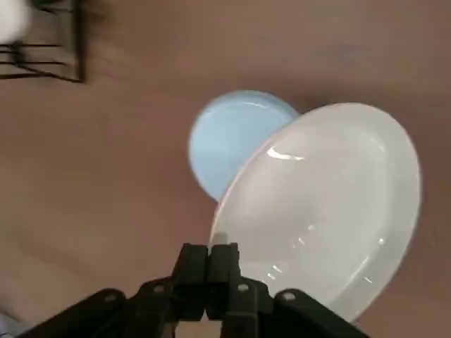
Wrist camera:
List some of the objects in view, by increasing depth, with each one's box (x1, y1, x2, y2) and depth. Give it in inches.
- white round object: [189, 91, 299, 201]; 14.1 in
- black wire rack: [0, 0, 87, 83]; 17.2 in

